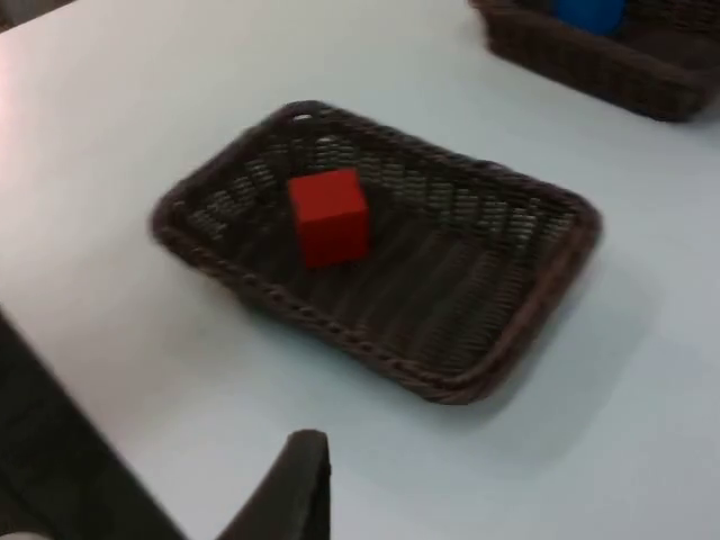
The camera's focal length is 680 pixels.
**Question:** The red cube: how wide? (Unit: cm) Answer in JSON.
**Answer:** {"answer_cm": 5.2}

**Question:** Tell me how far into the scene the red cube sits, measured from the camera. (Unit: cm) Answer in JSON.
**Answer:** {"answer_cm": 49.7}

